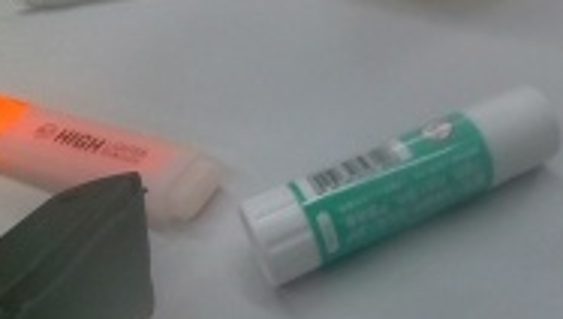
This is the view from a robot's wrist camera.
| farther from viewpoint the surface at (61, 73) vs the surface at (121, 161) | The surface at (61, 73) |
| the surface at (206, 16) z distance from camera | 298 mm |
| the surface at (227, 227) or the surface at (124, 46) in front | The surface at (227, 227) |
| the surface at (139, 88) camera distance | 265 mm |
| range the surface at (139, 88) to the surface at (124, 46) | 34 mm |
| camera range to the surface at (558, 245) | 177 mm |
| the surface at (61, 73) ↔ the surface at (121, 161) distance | 85 mm |
